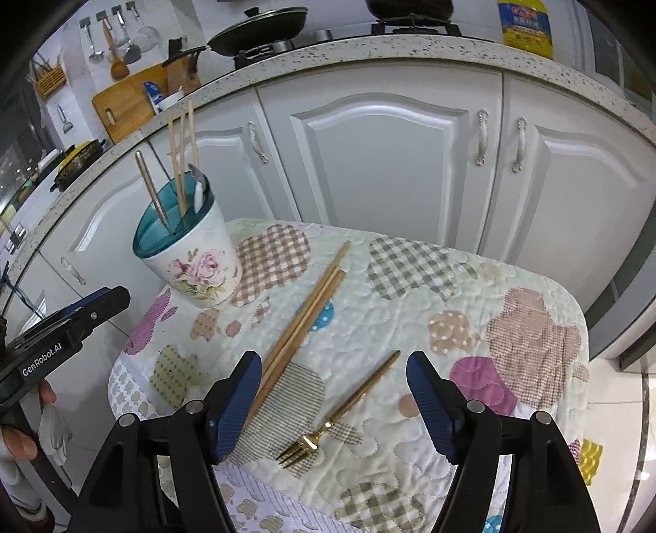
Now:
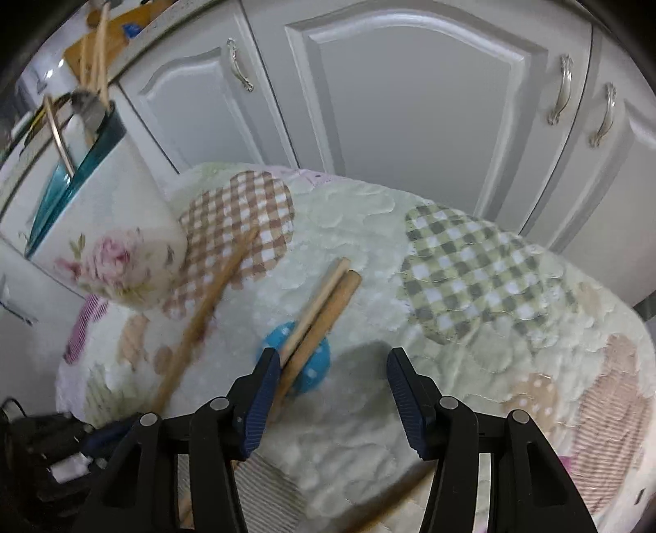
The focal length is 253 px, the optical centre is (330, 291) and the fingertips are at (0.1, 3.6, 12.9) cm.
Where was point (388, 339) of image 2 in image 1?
[361, 299]
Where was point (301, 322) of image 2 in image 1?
[317, 296]
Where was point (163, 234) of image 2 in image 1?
[233, 258]
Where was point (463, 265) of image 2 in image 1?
[400, 263]
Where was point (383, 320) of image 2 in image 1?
[359, 292]
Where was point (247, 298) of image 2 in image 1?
[288, 290]
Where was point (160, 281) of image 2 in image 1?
[229, 286]
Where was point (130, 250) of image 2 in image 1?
[218, 263]
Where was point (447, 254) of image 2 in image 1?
[391, 260]
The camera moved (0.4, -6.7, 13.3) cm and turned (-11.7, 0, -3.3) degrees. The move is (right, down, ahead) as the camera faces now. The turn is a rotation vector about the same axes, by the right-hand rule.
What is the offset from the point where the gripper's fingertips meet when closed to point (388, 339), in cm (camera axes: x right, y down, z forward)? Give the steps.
Same point in image 1: (361, 299)
Lens distortion: small
Corrected for the turn = (361, 299) rotated by (11.7, 0, 3.3) degrees = (362, 249)
Shift in y = 249 - 339 = -90 px
Pixels from centre = 249 - 291 = -42 px
Depth = (focal length * move down - pixels from centre * move ahead) / shift = (253 * (-6.7) - (-42) * 13.3) / (-90) = (-1695.1 - (-558.6)) / (-90) = -1136.5 / (-90) = 12.6 cm
Right of the camera = (x - centre x) * depth / focal length = (388 - 330) * 12.6 / 253 = 2.9 cm
Down from the camera = (y - centre y) * depth / focal length = (339 - 291) * 12.6 / 253 = 2.4 cm
From the fingertips = (right, down, depth) - fingertips = (2.9, 2.4, 12.6) - (0.1, 3.6, 12.9) = (2.8, -1.2, -0.3) cm
Between the fingers? maybe
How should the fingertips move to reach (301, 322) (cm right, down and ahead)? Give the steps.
Same point in image 1: (317, 296)
Lens distortion: small
Corrected for the turn = (317, 296) rotated by (11.7, 0, 3.3) degrees = (318, 243)
Shift in y = 243 - 322 = -79 px
Pixels from centre = 243 - 291 = -48 px
Depth = (focal length * move down - pixels from centre * move ahead) / shift = (253 * (-6.7) - (-48) * 13.3) / (-79) = (-1695.1 - (-638.4)) / (-79) = -1056.7 / (-79) = 13.4 cm
Right of the camera = (x - centre x) * depth / focal length = (301 - 330) * 13.4 / 253 = -1.5 cm
Down from the camera = (y - centre y) * depth / focal length = (322 - 291) * 13.4 / 253 = 1.6 cm
From the fingertips = (right, down, depth) - fingertips = (-1.5, 1.6, 13.4) - (0.1, 3.6, 12.9) = (-1.6, -2.0, 0.5) cm
Between the fingers? maybe
